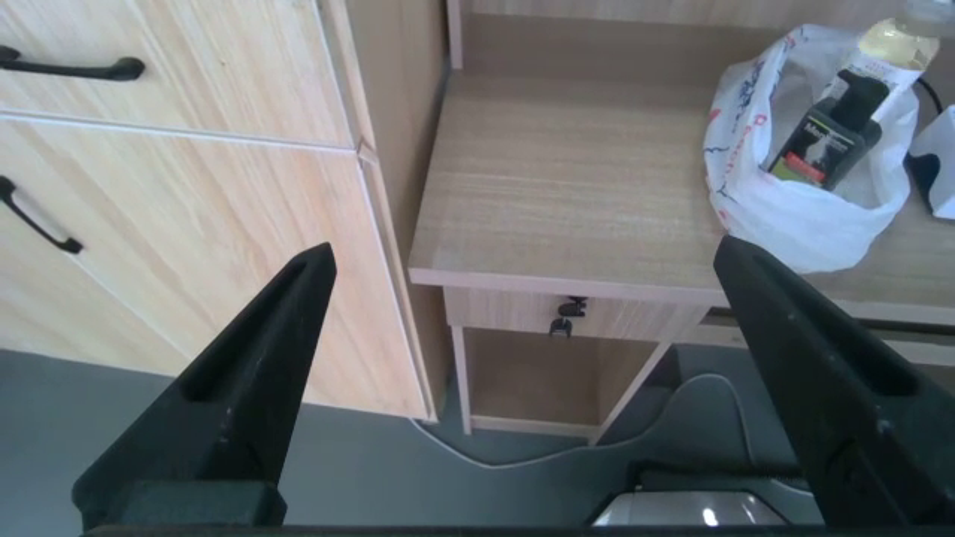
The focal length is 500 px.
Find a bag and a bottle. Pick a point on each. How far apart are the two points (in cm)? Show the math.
Bag: pixel (816, 225), depth ≈ 41.0 cm
Bottle: pixel (837, 133), depth ≈ 44.5 cm
Offset in the image plane ≈ 9.8 cm
Depth offset = 44.5 − 41.0 = 3.5 cm
Total distance = √(offset in the image plane² + depth offset²) = √(9.8² + 3.5²) = 10.4 cm
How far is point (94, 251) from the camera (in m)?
0.620
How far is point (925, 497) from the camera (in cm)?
6.8
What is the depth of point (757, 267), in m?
0.117
